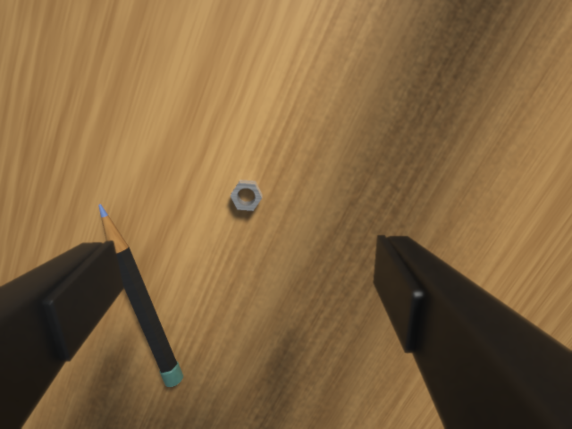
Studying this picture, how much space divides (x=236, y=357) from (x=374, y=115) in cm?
14.9

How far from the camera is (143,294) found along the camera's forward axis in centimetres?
17.8

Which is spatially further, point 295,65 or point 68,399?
point 68,399

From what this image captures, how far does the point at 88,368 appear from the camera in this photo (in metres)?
0.200

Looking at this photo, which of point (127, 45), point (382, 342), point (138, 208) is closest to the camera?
point (127, 45)

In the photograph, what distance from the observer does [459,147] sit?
0.168 metres

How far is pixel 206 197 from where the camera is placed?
0.171 meters

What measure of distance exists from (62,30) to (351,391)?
233mm

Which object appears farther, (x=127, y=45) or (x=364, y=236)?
(x=364, y=236)

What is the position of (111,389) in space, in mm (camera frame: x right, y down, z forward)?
(-101, 101, 205)

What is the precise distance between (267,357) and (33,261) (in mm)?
132

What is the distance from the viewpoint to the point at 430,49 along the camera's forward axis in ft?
0.504

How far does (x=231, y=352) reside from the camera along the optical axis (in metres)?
0.200

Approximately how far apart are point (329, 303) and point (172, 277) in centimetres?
8.4

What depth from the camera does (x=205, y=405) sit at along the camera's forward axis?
211mm

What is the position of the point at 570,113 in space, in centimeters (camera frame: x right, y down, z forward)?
(13.2, -4.7, 16.4)

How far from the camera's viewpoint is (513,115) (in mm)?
164

